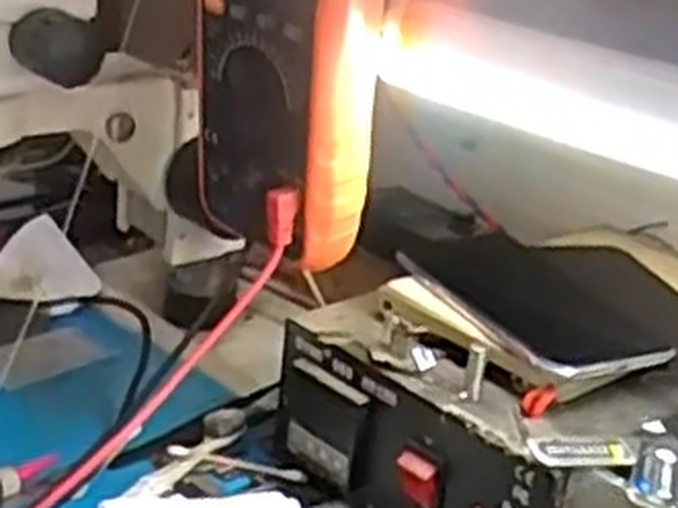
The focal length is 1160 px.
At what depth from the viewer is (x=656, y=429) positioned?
492 millimetres

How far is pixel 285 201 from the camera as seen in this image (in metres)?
0.491

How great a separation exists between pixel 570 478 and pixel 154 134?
28.0 cm

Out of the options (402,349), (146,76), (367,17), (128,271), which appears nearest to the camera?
(367,17)

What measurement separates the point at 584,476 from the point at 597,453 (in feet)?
0.037

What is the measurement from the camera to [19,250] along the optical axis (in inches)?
29.42

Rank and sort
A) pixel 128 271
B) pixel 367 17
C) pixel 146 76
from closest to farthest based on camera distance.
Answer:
pixel 367 17 → pixel 146 76 → pixel 128 271

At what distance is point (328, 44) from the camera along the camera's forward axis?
449 mm

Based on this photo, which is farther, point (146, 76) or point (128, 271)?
point (128, 271)

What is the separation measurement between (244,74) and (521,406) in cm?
18.6

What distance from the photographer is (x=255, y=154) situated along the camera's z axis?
49.4cm

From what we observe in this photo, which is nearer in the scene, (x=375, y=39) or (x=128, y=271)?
(x=375, y=39)

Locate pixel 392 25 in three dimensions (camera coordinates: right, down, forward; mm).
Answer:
(22, -96, 484)

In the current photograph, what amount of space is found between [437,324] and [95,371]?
223 millimetres

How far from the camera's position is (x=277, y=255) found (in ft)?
1.654

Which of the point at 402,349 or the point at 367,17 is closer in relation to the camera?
the point at 367,17

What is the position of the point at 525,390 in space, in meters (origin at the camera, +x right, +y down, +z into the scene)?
(0.082, 0.059, 0.513)

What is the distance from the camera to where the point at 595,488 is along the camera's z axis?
0.463 meters

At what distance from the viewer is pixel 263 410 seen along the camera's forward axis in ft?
2.088

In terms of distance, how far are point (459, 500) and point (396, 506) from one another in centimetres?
4.2

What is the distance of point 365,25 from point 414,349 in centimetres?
15.2

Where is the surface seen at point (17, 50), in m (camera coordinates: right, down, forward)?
(-0.141, -0.090, 0.506)

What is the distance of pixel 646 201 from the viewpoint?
74.2 cm
